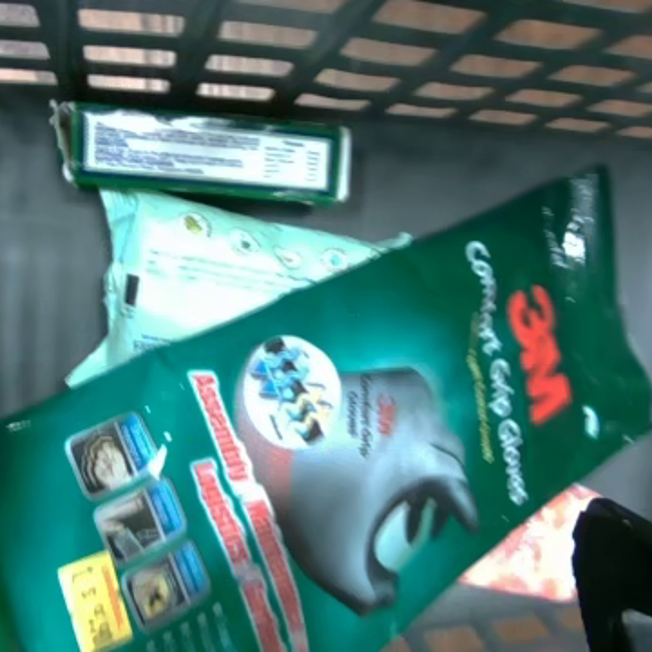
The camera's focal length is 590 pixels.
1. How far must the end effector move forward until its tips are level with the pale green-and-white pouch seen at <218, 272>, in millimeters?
The pale green-and-white pouch seen at <218, 272>: 124 mm.
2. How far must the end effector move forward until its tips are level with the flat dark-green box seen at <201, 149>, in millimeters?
The flat dark-green box seen at <201, 149>: 132 mm.
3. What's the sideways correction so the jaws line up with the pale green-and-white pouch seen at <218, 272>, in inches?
About 0.8 in left, I think.
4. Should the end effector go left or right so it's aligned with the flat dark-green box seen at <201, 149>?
Left, judging by the image.
